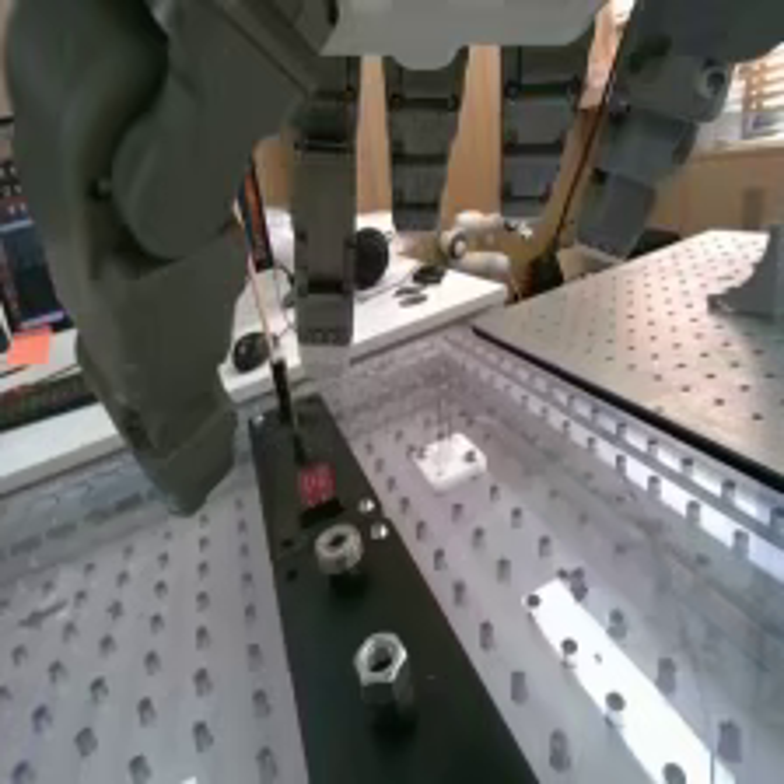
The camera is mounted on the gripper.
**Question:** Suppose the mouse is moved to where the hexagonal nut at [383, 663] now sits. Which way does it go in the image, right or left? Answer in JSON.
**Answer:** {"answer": "right"}

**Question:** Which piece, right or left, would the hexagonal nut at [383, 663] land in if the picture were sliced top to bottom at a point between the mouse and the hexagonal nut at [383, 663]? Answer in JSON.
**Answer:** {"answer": "right"}

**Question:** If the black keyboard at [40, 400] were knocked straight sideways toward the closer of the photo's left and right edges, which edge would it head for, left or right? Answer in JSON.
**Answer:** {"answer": "left"}

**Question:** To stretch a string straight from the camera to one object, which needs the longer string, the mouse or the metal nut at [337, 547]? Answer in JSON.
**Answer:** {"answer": "the mouse"}

